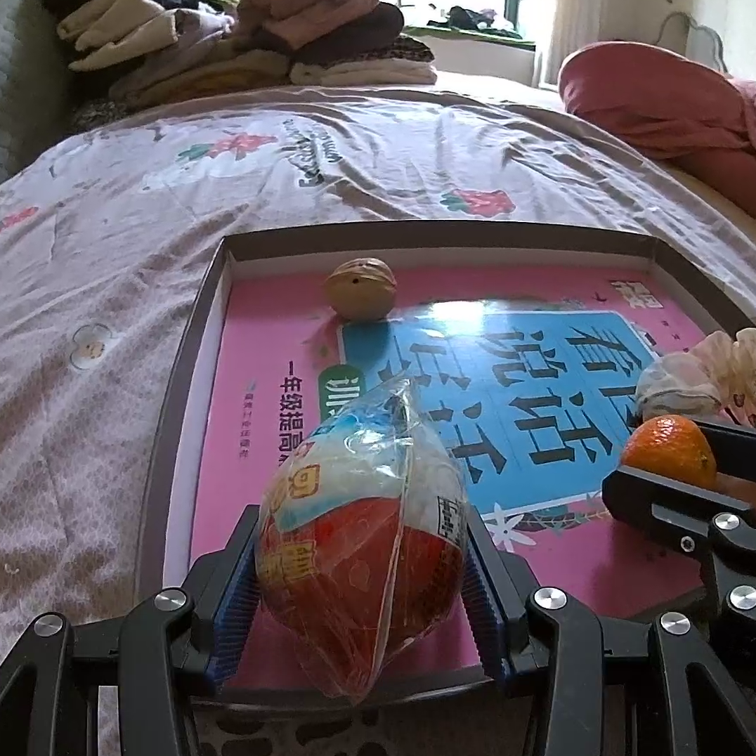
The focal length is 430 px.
how wide the small brown walnut-like ball at pixel 362,288 is (mm)? Answer in JSON. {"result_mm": 34}
Does the small brown walnut-like ball at pixel 362,288 or the pink quilt at pixel 654,95 sit farther from the camera? Answer in JSON. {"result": "pink quilt"}
